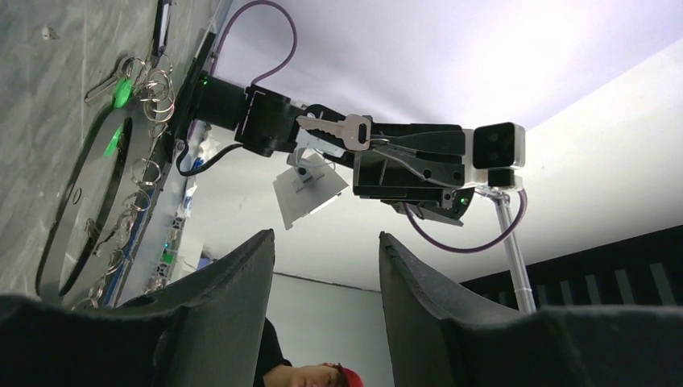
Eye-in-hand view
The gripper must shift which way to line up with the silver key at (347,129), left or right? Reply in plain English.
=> The lateral correction needed for the silver key at (347,129) is to the right.
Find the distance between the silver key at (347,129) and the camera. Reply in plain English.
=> The silver key at (347,129) sits 25.7 cm from the camera.
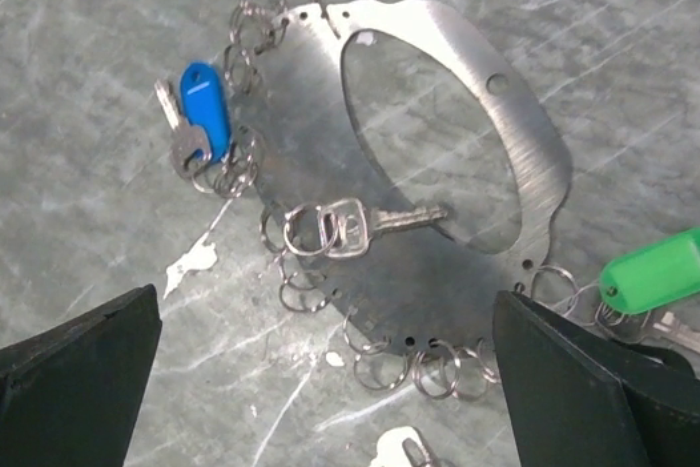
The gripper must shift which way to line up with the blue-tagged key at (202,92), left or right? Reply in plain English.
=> The lateral correction needed for the blue-tagged key at (202,92) is to the left.
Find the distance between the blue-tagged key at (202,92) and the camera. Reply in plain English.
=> The blue-tagged key at (202,92) sits 27.2 cm from the camera.
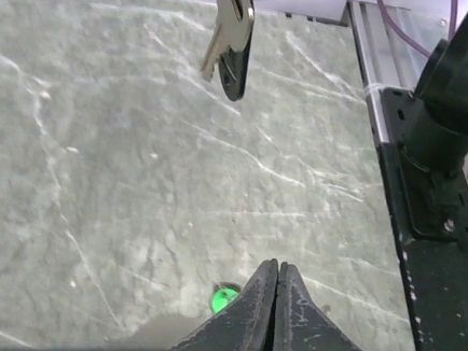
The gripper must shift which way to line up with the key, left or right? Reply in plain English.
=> The lateral correction needed for the key is to the left.
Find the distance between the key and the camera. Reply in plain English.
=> The key sits 15.1 cm from the camera.
